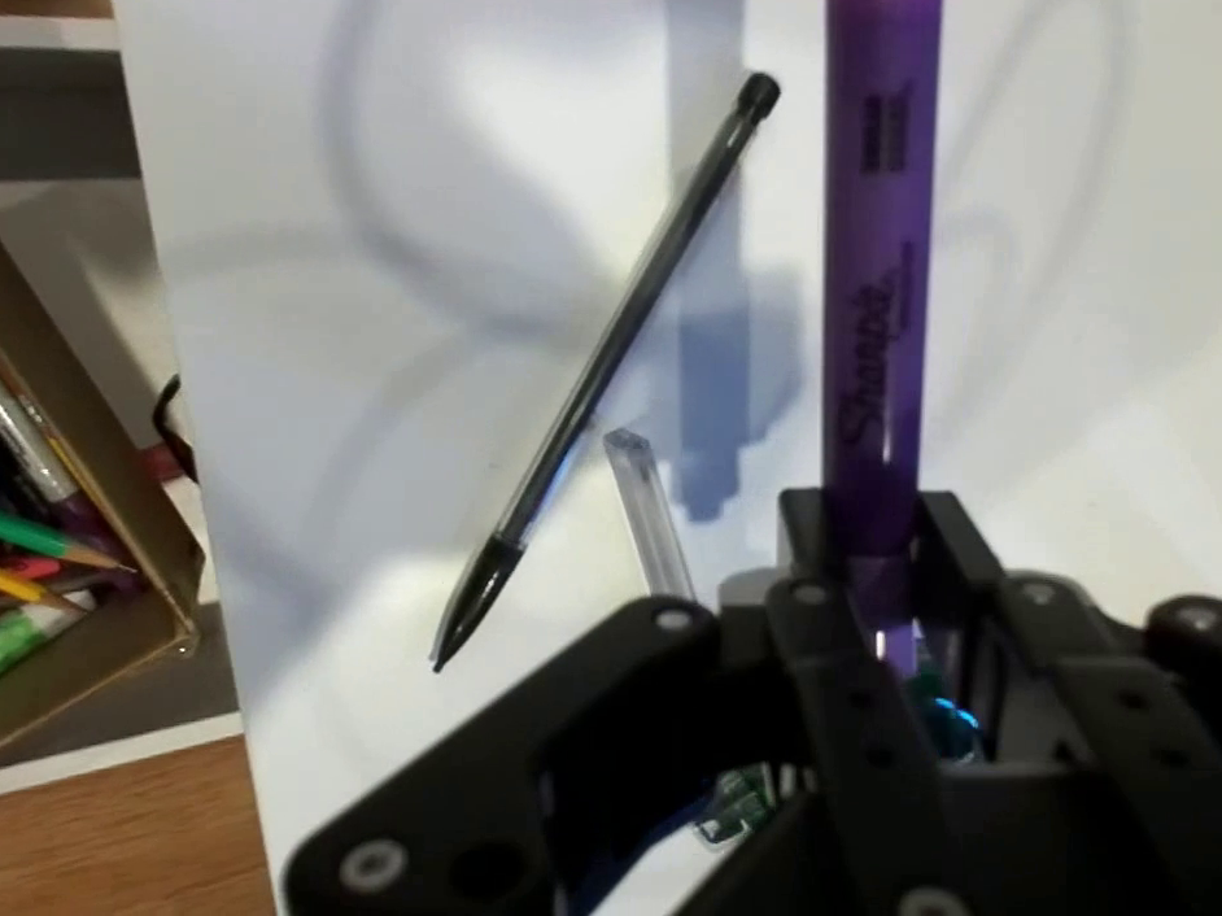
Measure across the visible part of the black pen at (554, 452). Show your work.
Physical size: about 14.7 cm
Edge pixels: (433, 669), (767, 74)
Apparent size = sqrt((767 - 433)^2 + (669 - 74)^2) = 682 px
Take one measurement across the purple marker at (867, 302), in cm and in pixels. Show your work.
Physical size: about 1.6 cm
Edge pixels: (825, 301), (926, 305)
Apparent size = sqrt((926 - 825)^2 + (305 - 301)^2) = 101 px
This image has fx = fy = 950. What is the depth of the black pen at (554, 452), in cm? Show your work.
Distance from the camera = focal length * physical size / apparent size = 950 * 14.7 / 682 = 20.5 cm
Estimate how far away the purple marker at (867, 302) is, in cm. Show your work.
Distance from the camera = focal length * physical size / apparent size = 950 * 1.6 / 101 = 15.0 cm
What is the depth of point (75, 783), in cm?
85.2
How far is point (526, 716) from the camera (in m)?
0.102
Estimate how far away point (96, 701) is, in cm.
48.0
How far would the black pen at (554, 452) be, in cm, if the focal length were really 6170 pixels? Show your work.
Distance from the camera = focal length * physical size / apparent size = 6170 * 14.7 / 682 = 133.0 cm
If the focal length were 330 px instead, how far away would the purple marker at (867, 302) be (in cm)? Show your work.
Distance from the camera = focal length * physical size / apparent size = 330 * 1.6 / 101 = 5.2 cm
